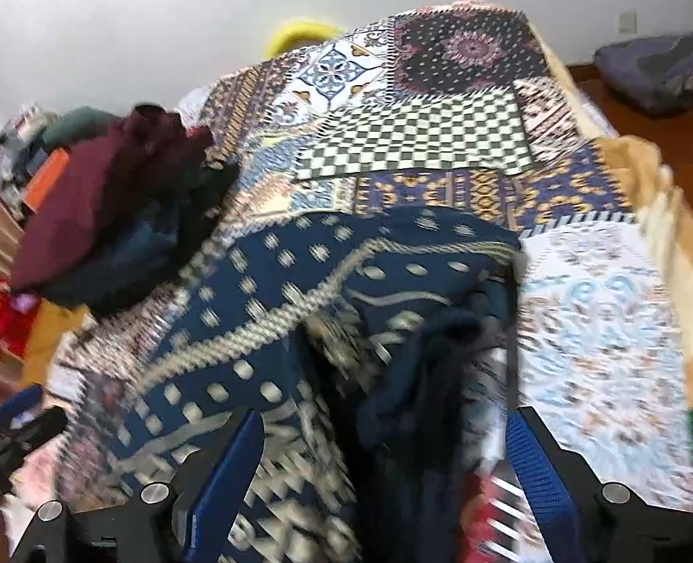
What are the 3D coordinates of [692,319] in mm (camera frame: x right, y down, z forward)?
(216, 19, 176)

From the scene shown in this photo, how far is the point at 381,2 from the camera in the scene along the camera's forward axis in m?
1.17

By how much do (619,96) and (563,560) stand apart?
159.1 cm

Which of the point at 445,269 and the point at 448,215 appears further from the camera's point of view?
the point at 448,215

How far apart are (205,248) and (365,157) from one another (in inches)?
8.75

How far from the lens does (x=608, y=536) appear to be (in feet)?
0.17

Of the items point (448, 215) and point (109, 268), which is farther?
point (109, 268)

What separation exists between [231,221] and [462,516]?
41.3 centimetres

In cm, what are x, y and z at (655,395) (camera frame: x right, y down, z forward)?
(14.8, 5.2, 14.0)

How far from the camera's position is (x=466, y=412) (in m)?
0.18

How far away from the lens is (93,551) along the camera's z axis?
0.05m

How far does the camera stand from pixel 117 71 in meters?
1.36

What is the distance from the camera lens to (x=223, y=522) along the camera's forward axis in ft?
0.24

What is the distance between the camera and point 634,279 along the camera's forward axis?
0.19 m

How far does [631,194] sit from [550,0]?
135.4 centimetres

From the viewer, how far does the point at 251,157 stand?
0.56 m

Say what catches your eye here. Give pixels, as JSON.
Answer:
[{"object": "navy garment", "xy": [291, 333]}]

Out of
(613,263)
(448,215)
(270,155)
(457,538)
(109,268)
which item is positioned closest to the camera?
(457,538)
